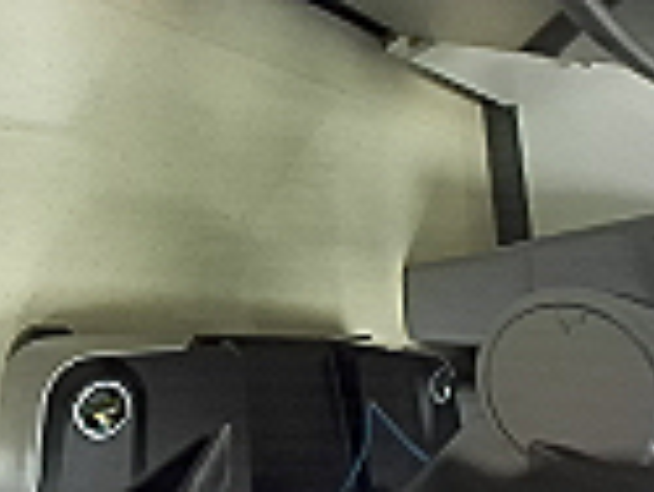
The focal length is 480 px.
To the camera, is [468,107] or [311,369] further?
[468,107]

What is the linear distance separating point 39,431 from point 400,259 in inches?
37.71

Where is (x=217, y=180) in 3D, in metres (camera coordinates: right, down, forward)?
(-0.219, -0.130, 0.931)

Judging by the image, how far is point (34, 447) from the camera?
0.43 meters

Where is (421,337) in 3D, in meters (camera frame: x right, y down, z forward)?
(0.231, 0.228, 1.200)

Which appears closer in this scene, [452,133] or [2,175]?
[2,175]

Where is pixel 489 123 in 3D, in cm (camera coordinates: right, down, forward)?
(51.3, -39.2, 155.4)

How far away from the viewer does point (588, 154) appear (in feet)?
4.30

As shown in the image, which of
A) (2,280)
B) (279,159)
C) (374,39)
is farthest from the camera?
(374,39)

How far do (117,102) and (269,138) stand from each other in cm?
32.5

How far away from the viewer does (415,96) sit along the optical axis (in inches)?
55.64

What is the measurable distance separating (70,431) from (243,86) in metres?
0.78

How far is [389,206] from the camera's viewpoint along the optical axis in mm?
1262

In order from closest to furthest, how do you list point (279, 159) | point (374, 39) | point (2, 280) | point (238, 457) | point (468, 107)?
point (238, 457)
point (2, 280)
point (279, 159)
point (374, 39)
point (468, 107)

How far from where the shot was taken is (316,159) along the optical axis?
1.12m

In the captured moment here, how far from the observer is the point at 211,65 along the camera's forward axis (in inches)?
38.14

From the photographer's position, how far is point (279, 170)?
1.04 meters

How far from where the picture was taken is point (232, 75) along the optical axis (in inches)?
39.29

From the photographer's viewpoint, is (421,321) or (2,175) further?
(421,321)

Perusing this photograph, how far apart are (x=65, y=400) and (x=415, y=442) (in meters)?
0.51

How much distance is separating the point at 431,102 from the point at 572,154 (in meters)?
0.41

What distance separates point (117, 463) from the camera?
1.528 ft

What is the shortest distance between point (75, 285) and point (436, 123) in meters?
1.12
